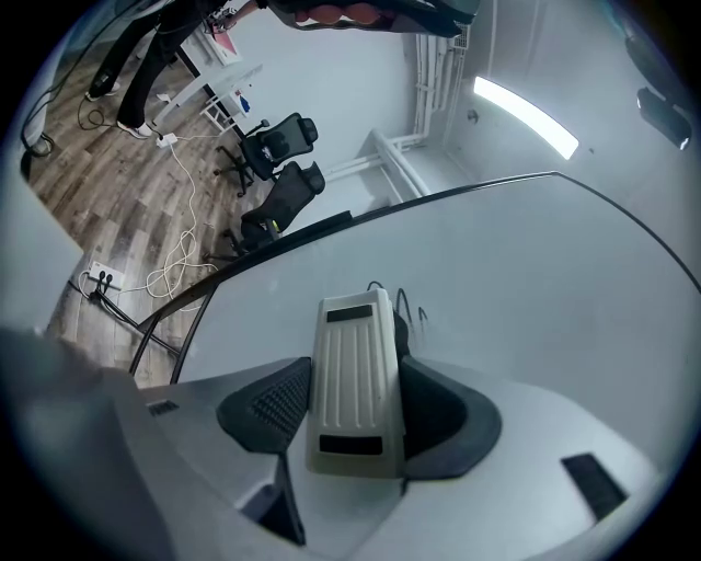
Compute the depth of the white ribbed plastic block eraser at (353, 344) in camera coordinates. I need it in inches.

about 3.6 inches

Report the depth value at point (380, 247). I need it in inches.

about 8.1 inches

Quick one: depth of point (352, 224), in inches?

about 10.6 inches

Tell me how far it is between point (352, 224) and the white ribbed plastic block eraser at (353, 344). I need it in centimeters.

about 22.1 centimeters

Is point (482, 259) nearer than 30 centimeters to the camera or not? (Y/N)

Y

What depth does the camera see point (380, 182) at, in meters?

about 2.332 meters

